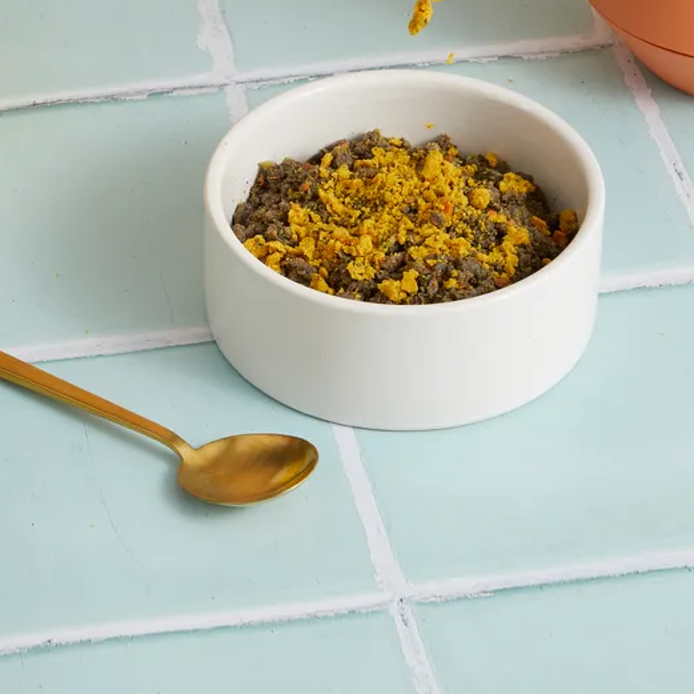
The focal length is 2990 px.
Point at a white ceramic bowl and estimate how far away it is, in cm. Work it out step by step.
Location: (392, 336)
Edges: (208, 289), (601, 236)
Apparent size = √((601 - 208)² + (289 - 236)²) = 397 px
True size ≈ 13.2 cm
Distance = focal length · true size / apparent size = 2990 · 13.2 / 397 = 99.4 cm
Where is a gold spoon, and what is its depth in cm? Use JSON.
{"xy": [196, 469], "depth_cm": 98.3}
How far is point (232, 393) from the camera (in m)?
1.016
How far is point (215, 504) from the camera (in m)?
0.975
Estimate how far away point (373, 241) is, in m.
1.007
